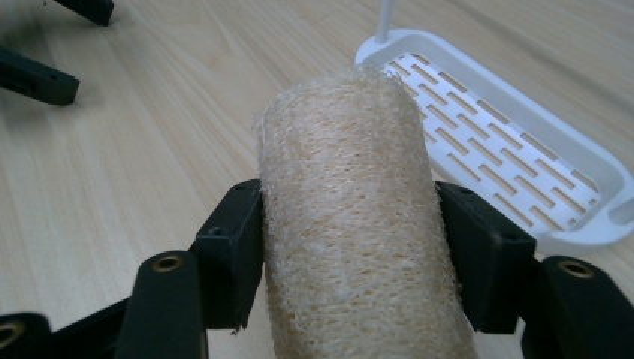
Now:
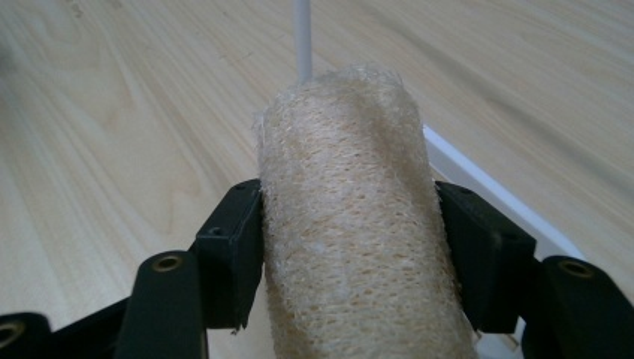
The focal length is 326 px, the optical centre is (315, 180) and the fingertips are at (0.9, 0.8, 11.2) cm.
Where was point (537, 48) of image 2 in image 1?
[578, 17]
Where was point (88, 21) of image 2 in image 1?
out of view
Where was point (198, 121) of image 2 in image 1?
[286, 65]
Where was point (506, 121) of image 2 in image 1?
[550, 73]
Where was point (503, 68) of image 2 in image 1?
[547, 32]
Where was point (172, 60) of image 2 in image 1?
[260, 19]
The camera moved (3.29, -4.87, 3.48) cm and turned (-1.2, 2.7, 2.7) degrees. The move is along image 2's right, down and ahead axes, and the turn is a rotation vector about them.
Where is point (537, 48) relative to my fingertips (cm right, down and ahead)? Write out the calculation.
In image 1: (578, 17)
Lens distortion: small
With the camera's turn undone = (578, 17) rotated by (1.2, -2.7, -2.7) degrees = (548, 3)
Shift in y = 3 - 48 = -45 px
Pixels from centre = 3 - 180 = -177 px
Depth = (focal length · move down - pixels from centre · move ahead) / shift = (326 · (-4.87) - (-177) · 3.48) / (-45) = (-1587.62 - (-615.96)) / (-45) = -971.66 / (-45) = 21.6 cm
Right of the camera ≈ 14.9 cm
Down from the camera ≈ -8.9 cm
Offset = (right, down, depth) - fingertips = (14.9, -8.9, 21.6) - (0.9, 0.8, 11.2) = (14.0, -9.7, 10.4) cm
Between the fingers? no
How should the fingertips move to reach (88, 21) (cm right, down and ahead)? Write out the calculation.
In image 1: out of view, so can't triangulate
Depth by eye ≈ 22.9 cm
Right of the camera ≈ -16.1 cm
Down from the camera ≈ -11.3 cm
Offset = (right, down, depth) - fingertips = (-16.1, -11.3, 22.9) - (0.9, 0.8, 11.2) = (-17.0, -12.1, 11.7) cm
Between the fingers? no
